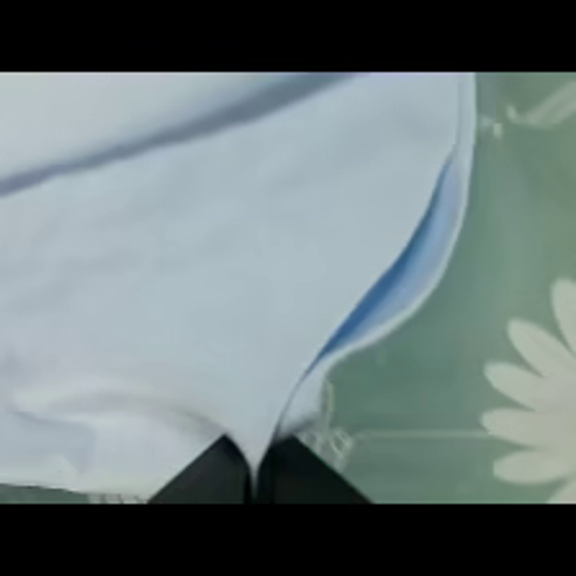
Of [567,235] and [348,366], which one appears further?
[348,366]

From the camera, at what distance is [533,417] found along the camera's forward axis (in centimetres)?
24.1

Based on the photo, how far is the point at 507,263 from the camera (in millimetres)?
231

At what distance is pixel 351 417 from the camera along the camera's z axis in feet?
0.952

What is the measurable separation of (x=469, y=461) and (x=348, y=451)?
0.192ft

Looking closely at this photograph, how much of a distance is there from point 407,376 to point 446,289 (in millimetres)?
45

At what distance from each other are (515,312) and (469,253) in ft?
0.097

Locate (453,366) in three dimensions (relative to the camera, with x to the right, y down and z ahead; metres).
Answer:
(0.088, 0.020, 0.255)

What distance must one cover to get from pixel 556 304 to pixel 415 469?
0.334 ft

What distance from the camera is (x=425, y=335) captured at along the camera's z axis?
10.16 inches

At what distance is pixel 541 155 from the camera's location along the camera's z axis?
8.46 inches

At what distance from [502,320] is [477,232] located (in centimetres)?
3.7

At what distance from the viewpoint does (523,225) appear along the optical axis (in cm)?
22.4

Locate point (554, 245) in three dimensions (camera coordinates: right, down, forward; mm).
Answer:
(113, -28, 220)

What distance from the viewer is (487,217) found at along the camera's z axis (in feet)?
0.757

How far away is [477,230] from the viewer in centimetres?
23.4

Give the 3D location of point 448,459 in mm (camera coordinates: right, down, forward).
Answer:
(90, 63, 269)

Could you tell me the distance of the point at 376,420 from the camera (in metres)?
0.283

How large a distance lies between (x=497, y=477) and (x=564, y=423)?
4.0cm

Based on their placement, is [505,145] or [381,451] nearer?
[505,145]
